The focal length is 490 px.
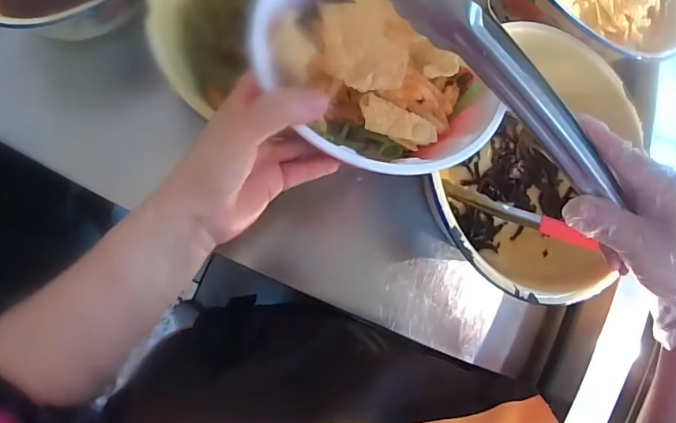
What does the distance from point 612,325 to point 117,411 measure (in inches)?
24.99

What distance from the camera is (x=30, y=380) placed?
0.22 meters

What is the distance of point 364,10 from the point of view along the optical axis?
0.856ft

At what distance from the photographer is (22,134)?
1.382 feet

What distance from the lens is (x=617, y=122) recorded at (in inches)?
16.60

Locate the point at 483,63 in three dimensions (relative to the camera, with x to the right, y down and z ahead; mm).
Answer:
(79, -77, 241)

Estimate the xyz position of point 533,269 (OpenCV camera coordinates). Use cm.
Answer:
(20.2, 6.1, 47.1)

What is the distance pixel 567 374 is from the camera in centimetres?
44.3

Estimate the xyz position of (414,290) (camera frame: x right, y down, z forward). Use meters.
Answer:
(0.077, 0.078, 0.475)

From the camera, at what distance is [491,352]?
19.09 inches

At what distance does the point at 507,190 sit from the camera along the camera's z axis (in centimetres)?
48.5

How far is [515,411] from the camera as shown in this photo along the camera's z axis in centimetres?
25.7

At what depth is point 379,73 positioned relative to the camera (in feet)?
0.90
